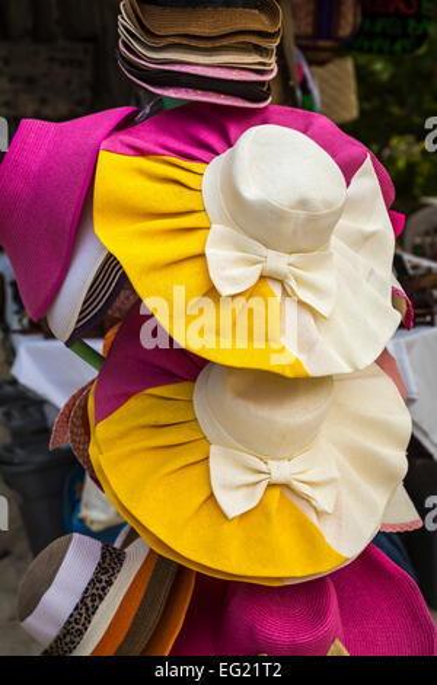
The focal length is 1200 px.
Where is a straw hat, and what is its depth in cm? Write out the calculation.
Position in the image: (252, 236)
Opposite edges: (107, 143), (395, 327)
Apparent size = √((395 - 107)² + (327 - 143)²) = 342 px
Physical size ≈ 46.0 cm
Distance from the camera = focal length × physical size / apparent size = 1200 × 46.0 / 342 = 161.4 cm
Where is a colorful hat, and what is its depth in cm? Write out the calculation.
Position in the image: (246, 459)
Opposite edges: (89, 419), (415, 512)
Apparent size = √((415 - 89)² + (512 - 419)²) = 339 px
Physical size ≈ 48.2 cm
Distance from the camera = focal length × physical size / apparent size = 1200 × 48.2 / 339 = 170.6 cm
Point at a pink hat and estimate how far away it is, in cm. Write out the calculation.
Position in the image: (197, 94)
Opposite edges: (121, 70), (268, 104)
Apparent size = √((268 - 121)² + (104 - 70)²) = 151 px
Physical size ≈ 21.3 cm
Distance from the camera = focal length × physical size / apparent size = 1200 × 21.3 / 151 = 169.3 cm
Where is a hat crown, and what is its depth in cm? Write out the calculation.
Position in the image: (261, 410)
Opposite edges: (194, 401), (325, 417)
Apparent size = √((325 - 194)² + (417 - 401)²) = 132 px
Physical size ≈ 18.6 cm
Distance from the camera = focal length × physical size / apparent size = 1200 × 18.6 / 132 = 169.1 cm
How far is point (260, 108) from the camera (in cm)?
175.8
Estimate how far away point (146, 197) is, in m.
1.631
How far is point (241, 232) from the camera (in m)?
1.605
